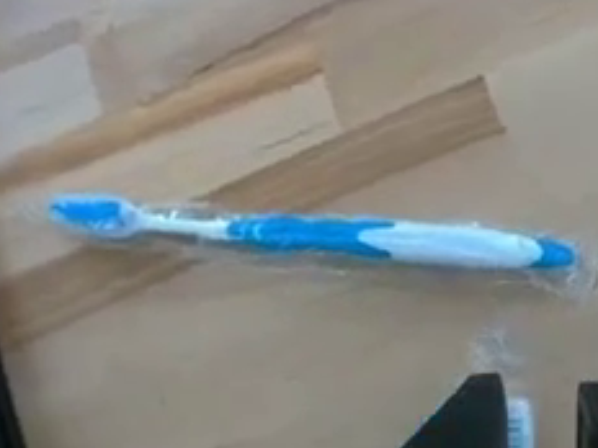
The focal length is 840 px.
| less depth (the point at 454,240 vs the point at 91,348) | point at 454,240 |
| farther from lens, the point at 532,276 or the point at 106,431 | point at 106,431 |
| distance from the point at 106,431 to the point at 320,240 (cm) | 10.5 |
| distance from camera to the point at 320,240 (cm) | 28.9 |
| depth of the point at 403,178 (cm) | 29.3 |
